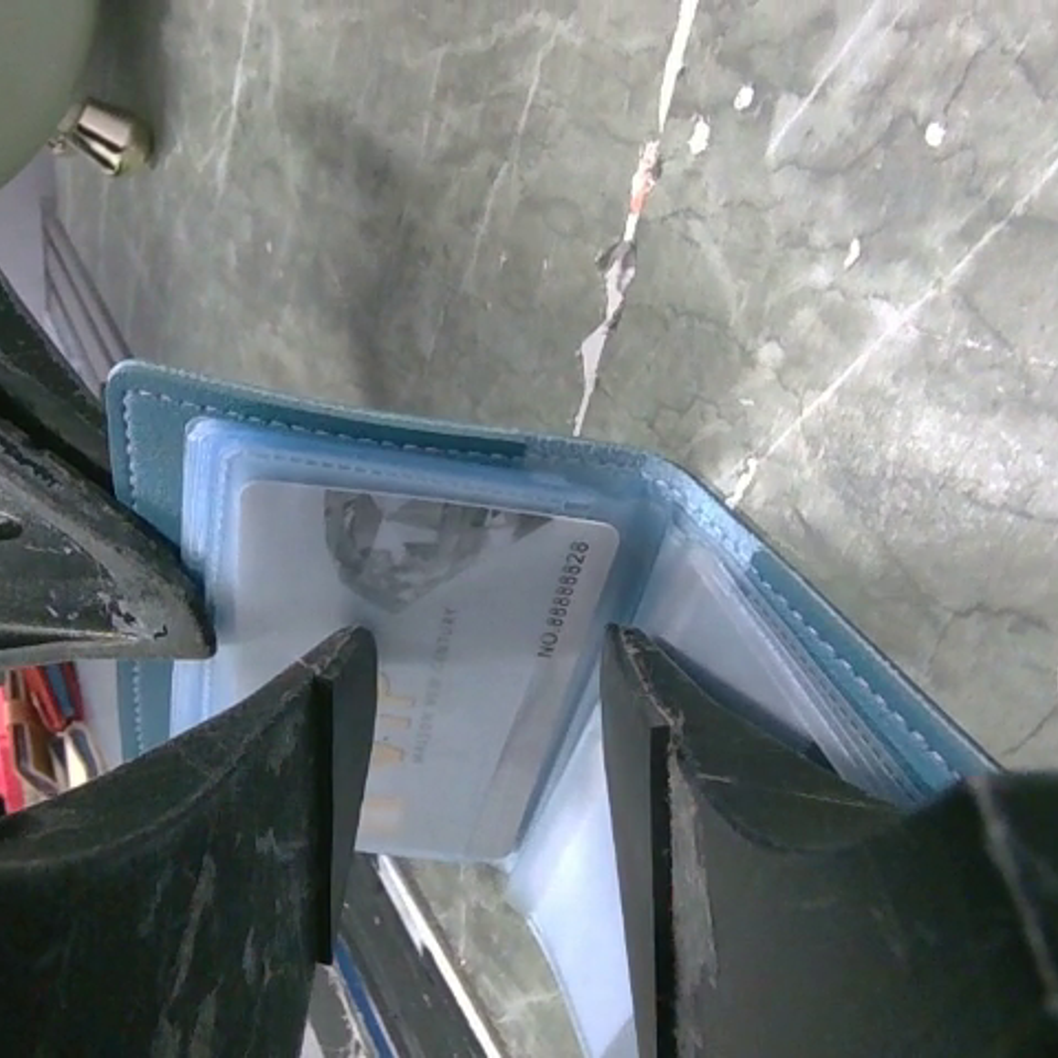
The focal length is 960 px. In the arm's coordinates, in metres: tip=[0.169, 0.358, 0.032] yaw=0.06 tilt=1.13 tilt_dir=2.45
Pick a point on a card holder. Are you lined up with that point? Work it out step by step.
Card holder: at (704, 589)
Spot straight below the gripper: (487, 644)
Offset right in the image ≈ 0.030 m
Offset up in the image ≈ 0.012 m
Image right, in the arm's axes = (cos(yaw), sin(yaw)) = (cos(0.06), sin(0.06)) = (0.998, 0.060)
Image up, in the arm's axes = (-sin(yaw), cos(yaw)) = (-0.060, 0.998)
Move = offset right · image right + offset up · image up = 0.030 · (0.998, 0.060) + 0.012 · (-0.060, 0.998) = (0.029, 0.014) m
Target = tip + move = (0.169, 0.358) + (0.029, 0.014) = (0.198, 0.372) m
Length of the move = √(0.029² + 0.014²) = 0.032 m
Lined up (within 0.02 m)? 0.032 ≥ 0.02, so no
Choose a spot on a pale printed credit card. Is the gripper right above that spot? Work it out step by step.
Pale printed credit card: at (470, 583)
Spot straight below the gripper: (487, 644)
Offset right in the image ≈ 0.004 m
Offset up in the image ≈ 0.011 m
Image right, in the arm's axes = (cos(yaw), sin(yaw)) = (cos(0.06), sin(0.06)) = (0.998, 0.060)
Image up, in the arm's axes = (-sin(yaw), cos(yaw)) = (-0.060, 0.998)
Move = offset right · image right + offset up · image up = 0.004 · (0.998, 0.060) + 0.011 · (-0.060, 0.998) = (0.003, 0.011) m
Target = tip + move = (0.169, 0.358) + (0.003, 0.011) = (0.172, 0.369) m
Length of the move = √(0.003² + 0.011²) = 0.011 m
Lined up (within 0.02 m)? 0.011 < 0.02, so yes
